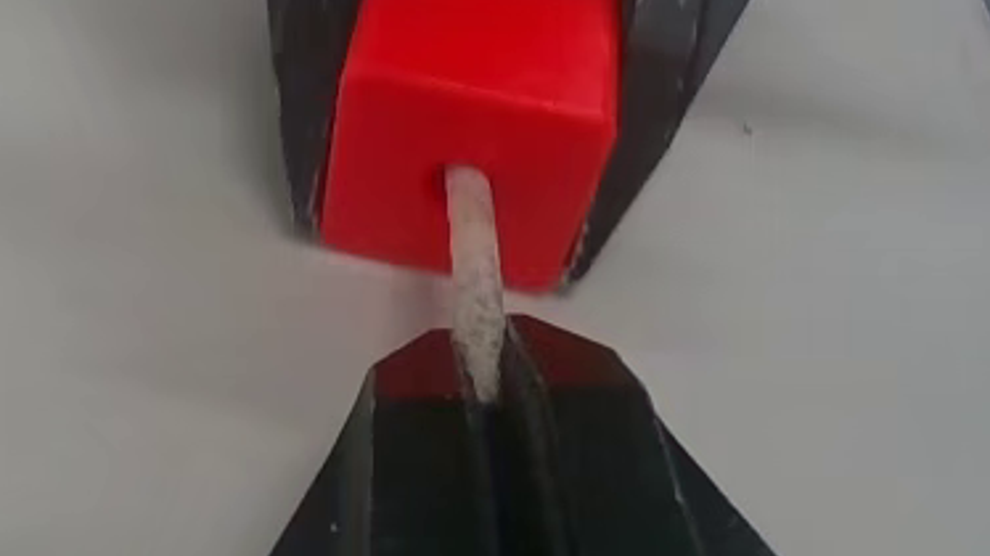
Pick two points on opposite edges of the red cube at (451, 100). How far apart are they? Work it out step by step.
True size ≈ 2.8 cm
Endpoints: (341, 78), (616, 134)
Size in pixels = √((616 − 341)² + (134 − 78)²) = 281 px
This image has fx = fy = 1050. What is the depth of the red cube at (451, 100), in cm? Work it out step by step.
Distance from the camera = focal length × true size / size in pixels = 1050 × 2.8 / 281 = 10.5 cm
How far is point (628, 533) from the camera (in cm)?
6.3
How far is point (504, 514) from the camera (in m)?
0.070
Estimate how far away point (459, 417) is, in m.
0.073
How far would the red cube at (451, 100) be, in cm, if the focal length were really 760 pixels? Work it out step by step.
Distance from the camera = focal length × true size / size in pixels = 760 × 2.8 / 281 = 7.6 cm
